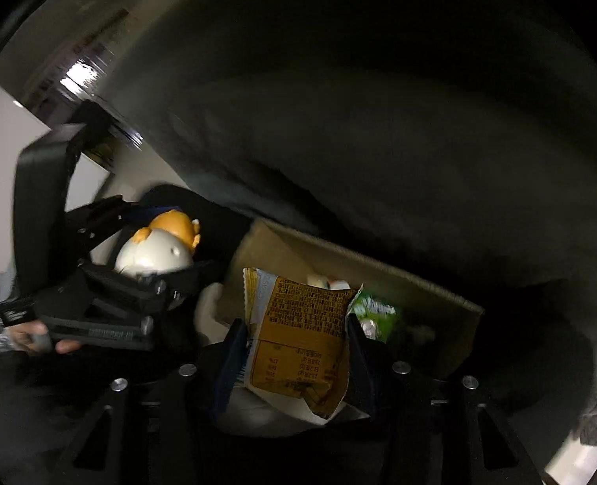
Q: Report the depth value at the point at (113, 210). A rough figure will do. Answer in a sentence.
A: The point at (113, 210) has a depth from the camera of 6 in.
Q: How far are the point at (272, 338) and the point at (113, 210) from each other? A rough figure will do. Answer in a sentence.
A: The distance from the point at (272, 338) to the point at (113, 210) is 7 in.
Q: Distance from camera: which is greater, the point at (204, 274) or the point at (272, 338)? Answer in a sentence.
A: Between the point at (204, 274) and the point at (272, 338), the more distant from the lens is the point at (204, 274).
